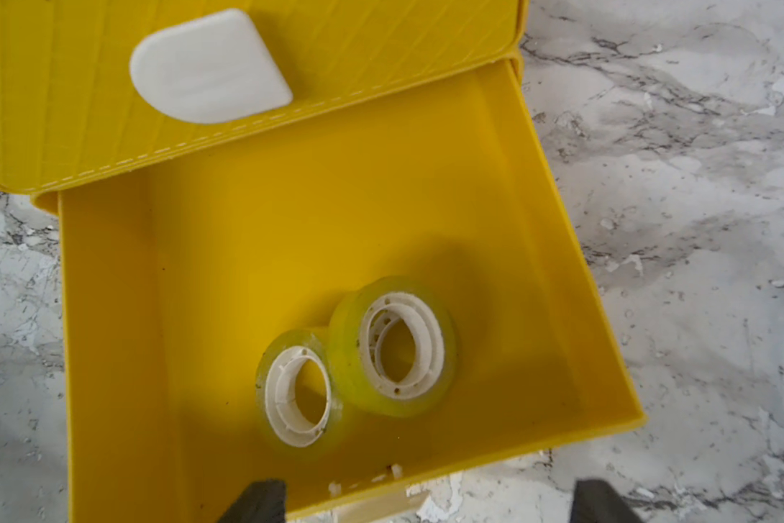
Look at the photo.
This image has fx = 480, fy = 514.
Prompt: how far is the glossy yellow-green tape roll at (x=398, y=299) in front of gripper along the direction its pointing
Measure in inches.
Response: It's 3.6in.

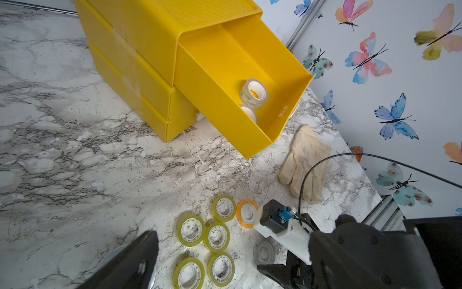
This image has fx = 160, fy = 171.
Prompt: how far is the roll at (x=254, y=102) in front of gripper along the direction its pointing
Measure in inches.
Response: It's 7.8in.

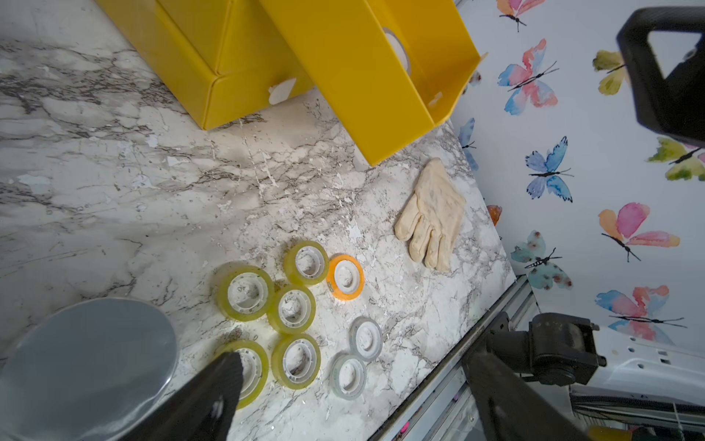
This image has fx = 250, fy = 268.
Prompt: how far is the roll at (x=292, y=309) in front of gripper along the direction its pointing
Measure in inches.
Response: It's 5.2in.

